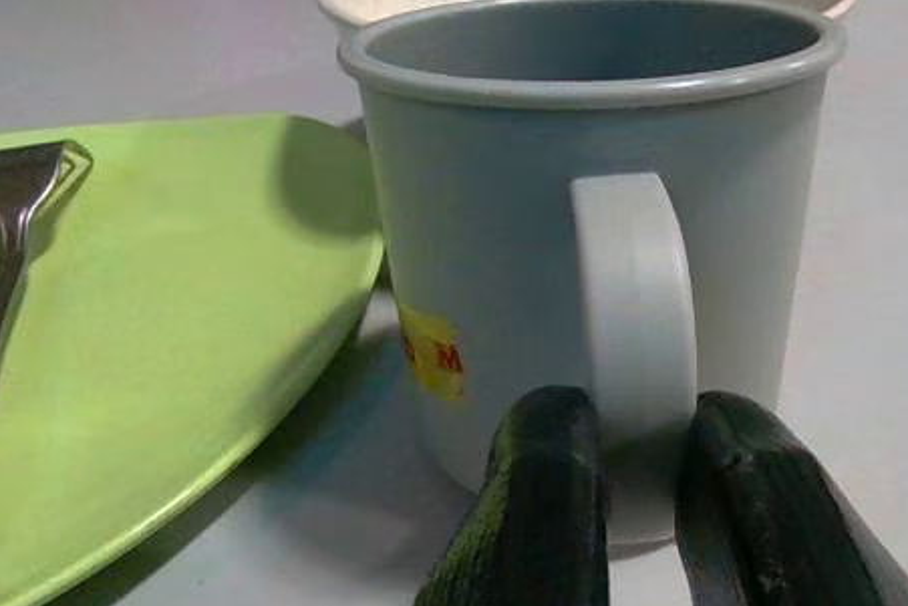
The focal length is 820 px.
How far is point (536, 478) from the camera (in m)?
0.074
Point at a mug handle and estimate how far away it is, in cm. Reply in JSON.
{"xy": [637, 286], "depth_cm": 9.1}
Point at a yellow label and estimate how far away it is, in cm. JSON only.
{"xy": [429, 339], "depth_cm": 15.0}
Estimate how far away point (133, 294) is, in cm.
21.4
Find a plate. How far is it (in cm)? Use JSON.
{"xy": [206, 268], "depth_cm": 22.2}
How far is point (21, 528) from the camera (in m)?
0.151
